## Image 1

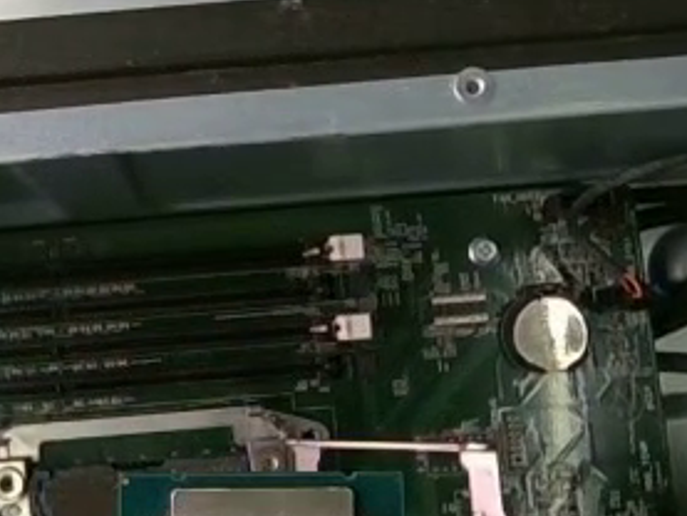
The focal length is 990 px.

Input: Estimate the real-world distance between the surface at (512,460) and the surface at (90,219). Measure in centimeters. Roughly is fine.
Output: Straight line: 13 cm.
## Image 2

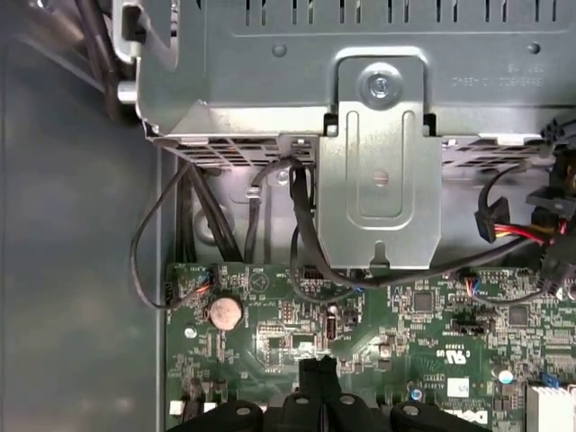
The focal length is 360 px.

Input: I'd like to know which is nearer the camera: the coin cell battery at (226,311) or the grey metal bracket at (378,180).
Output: The grey metal bracket is nearer the lens.
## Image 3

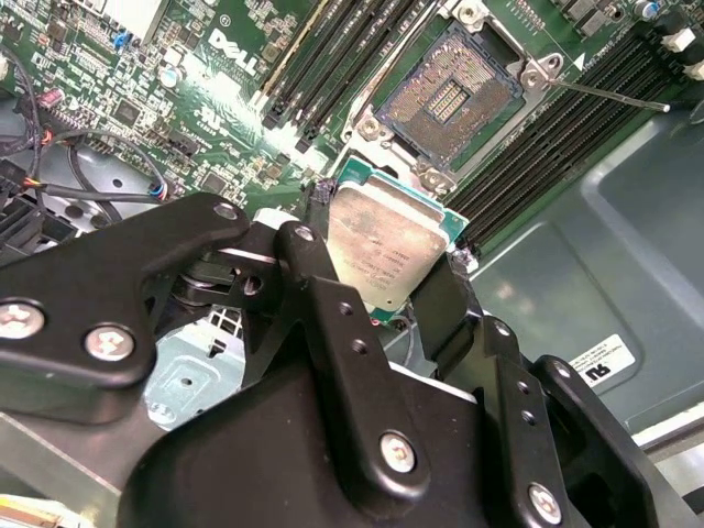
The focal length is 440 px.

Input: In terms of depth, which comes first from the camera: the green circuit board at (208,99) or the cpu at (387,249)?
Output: The cpu.
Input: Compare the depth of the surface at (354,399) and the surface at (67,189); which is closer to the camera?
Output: Pretty sure it's the surface at (354,399).
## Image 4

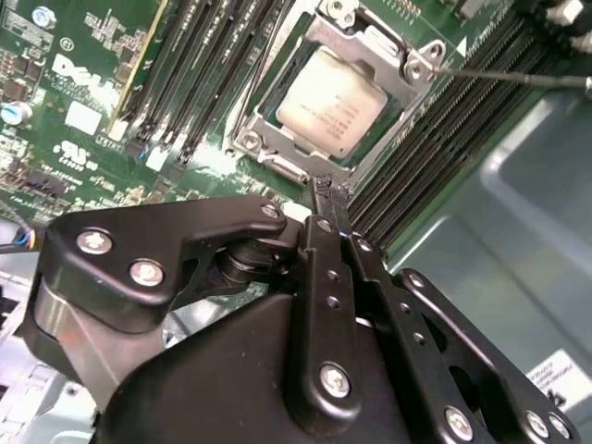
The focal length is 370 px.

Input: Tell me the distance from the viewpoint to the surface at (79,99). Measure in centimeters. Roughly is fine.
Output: Maybe 17 cm.
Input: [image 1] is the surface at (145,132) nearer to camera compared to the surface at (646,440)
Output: yep
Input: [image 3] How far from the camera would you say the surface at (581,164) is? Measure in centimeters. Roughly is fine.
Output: It's 25 cm away.
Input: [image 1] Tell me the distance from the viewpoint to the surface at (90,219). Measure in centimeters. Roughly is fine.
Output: The camera is 26 cm from the surface at (90,219).
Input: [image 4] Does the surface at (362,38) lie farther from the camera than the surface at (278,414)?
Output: yep
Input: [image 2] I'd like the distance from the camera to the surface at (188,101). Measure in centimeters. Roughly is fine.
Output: Maybe 14 cm.
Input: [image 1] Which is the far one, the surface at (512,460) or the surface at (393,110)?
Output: The surface at (512,460) is the more distant one.
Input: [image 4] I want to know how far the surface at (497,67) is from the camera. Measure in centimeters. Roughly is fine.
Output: Approximately 17 cm.
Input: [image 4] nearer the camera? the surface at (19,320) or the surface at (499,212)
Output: Looks like the surface at (499,212).
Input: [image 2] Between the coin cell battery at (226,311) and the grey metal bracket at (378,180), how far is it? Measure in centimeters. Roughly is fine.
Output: Around 13 cm, point to point.
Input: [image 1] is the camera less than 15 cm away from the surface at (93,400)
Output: nope
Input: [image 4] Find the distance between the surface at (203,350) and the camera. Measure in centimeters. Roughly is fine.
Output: Depth: 7 cm.
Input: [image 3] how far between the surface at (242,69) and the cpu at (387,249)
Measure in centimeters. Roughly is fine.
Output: That's roughly 13 cm.
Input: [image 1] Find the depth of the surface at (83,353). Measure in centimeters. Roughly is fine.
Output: Maybe 26 cm.
